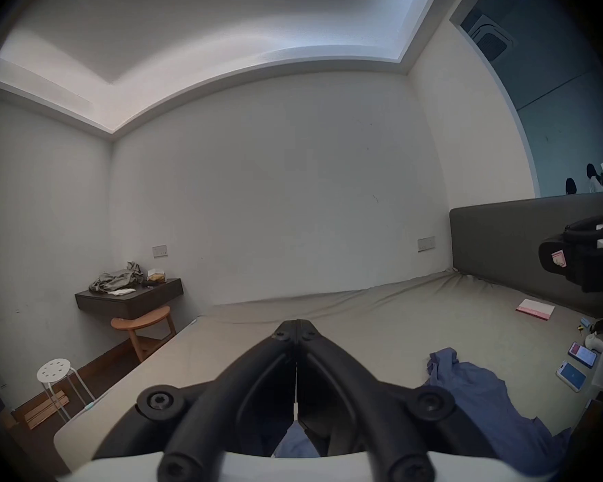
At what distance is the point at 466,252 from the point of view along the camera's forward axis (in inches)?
43.63

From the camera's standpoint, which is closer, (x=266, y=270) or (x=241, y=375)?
(x=241, y=375)

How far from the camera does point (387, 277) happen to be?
135.9cm

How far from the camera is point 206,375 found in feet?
1.90

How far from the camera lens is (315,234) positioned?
4.453 ft

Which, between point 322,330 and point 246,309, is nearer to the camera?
point 322,330

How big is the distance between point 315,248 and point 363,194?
1.724ft

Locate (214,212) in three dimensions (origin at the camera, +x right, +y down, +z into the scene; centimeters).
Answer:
(-66.2, -21.7, 136.7)

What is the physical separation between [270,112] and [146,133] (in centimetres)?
130.8

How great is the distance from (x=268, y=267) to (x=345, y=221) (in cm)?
63.6

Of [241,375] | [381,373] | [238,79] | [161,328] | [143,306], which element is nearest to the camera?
[241,375]

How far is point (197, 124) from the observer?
1.32 meters

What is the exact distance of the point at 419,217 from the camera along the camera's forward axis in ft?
4.35

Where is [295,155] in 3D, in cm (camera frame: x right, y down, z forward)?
(-3.9, -62.6, 132.7)

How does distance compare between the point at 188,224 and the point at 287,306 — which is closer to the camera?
the point at 287,306

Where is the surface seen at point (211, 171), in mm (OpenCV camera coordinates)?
(-702, -544, 1349)

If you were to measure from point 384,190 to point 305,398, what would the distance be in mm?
1460

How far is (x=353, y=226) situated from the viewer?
134.7 centimetres

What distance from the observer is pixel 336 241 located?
1356 mm

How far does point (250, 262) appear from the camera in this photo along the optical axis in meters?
1.38

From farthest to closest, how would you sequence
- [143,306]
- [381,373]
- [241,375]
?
[143,306] → [381,373] → [241,375]

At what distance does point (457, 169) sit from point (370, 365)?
1466 mm

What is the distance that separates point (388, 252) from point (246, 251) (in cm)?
104.8
